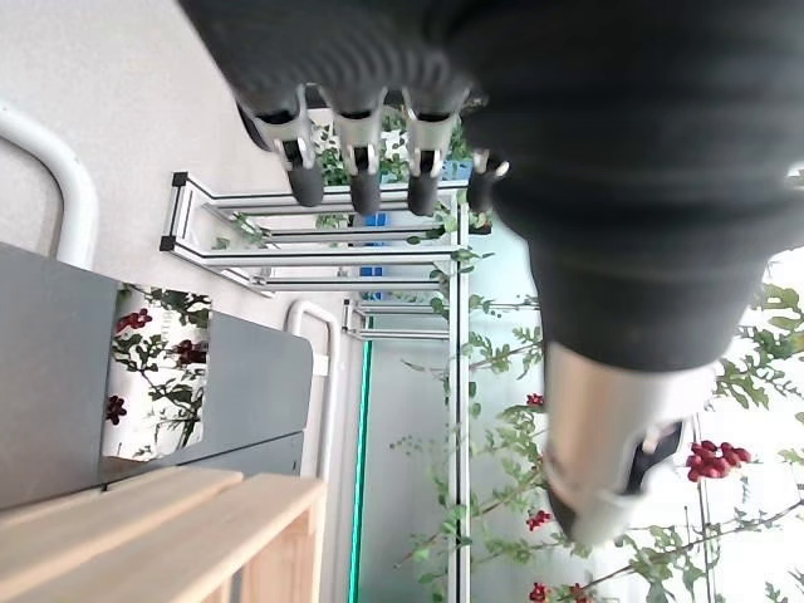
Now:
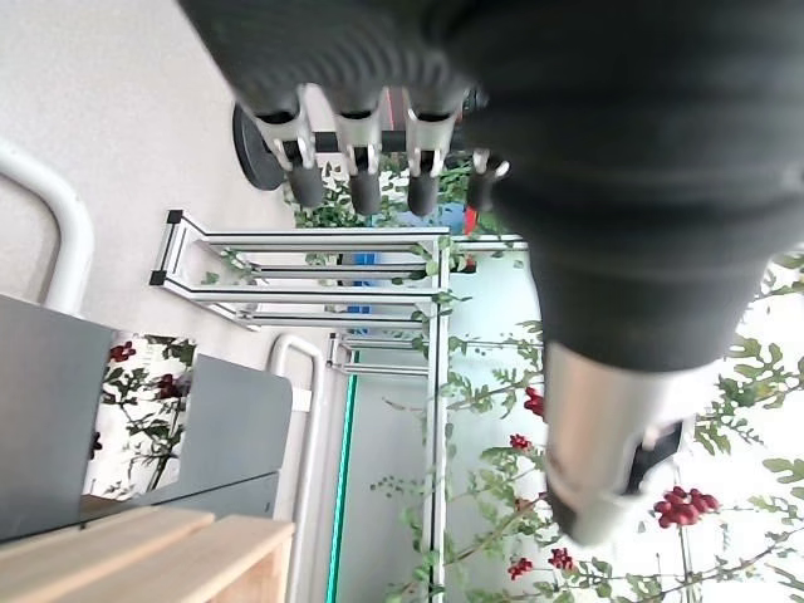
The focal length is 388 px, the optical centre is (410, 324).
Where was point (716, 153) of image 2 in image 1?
on the gripper
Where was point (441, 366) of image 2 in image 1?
[462, 325]
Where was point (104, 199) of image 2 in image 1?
[105, 160]
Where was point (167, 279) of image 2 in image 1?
[177, 244]
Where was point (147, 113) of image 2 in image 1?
[142, 66]
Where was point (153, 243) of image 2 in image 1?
[160, 207]
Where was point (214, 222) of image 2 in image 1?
[220, 185]
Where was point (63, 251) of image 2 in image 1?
[67, 215]
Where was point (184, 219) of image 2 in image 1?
[189, 181]
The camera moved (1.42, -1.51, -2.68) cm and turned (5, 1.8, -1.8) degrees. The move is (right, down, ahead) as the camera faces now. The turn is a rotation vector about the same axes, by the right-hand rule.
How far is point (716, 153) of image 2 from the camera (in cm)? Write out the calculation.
Match in image 1: it moves with the camera, so can't triangulate
Depth by eye ≈ 4.8 cm
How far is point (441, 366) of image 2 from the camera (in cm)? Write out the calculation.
Match in image 1: (462, 325)
Lens distortion: small
With the camera's turn undone = (462, 325) rotated by (-5, -1.8, 1.8) degrees = (449, 360)
Shift in x = 449 - 441 = 8 px, too small to triangulate
Depth by eye ≈ 82.7 cm
